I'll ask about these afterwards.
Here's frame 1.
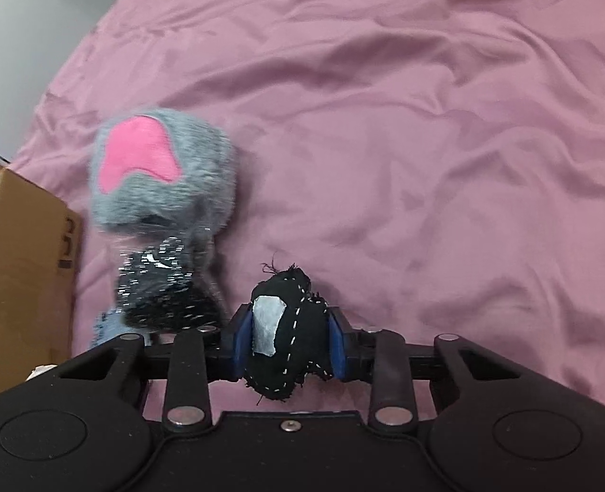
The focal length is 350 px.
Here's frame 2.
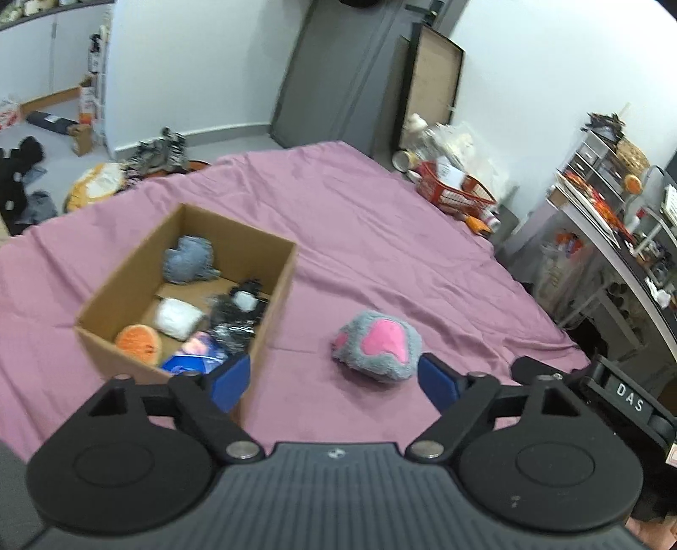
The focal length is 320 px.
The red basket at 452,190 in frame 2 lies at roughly 67.9 centimeters from the camera.
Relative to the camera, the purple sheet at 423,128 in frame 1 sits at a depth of 18.1 centimeters.
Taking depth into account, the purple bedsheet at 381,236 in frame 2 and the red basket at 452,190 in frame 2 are 26.5 centimeters apart.
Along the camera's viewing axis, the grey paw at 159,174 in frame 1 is 15.6 centimeters out.
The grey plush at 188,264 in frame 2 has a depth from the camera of 34.4 centimeters.
